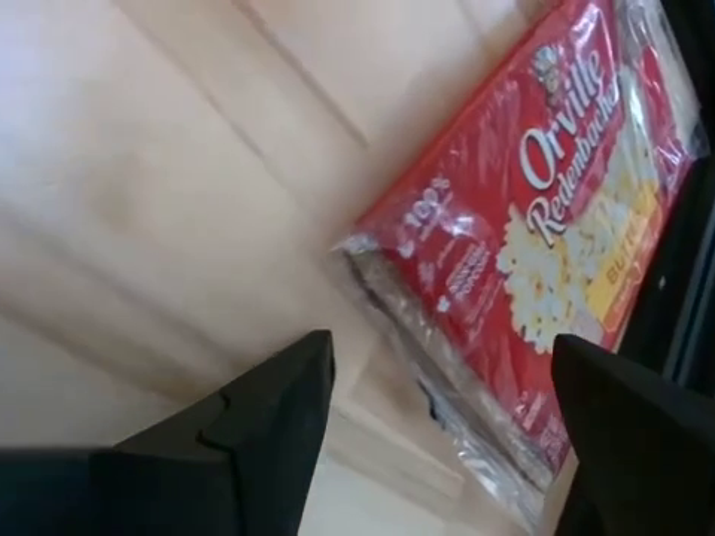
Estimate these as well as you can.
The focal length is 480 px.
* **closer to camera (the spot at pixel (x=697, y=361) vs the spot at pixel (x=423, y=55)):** the spot at pixel (x=423, y=55)
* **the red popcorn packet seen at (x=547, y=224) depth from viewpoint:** 14.3 centimetres
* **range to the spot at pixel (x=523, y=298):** 13.6 centimetres
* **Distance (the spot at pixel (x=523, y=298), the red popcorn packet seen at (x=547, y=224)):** 2.5 centimetres
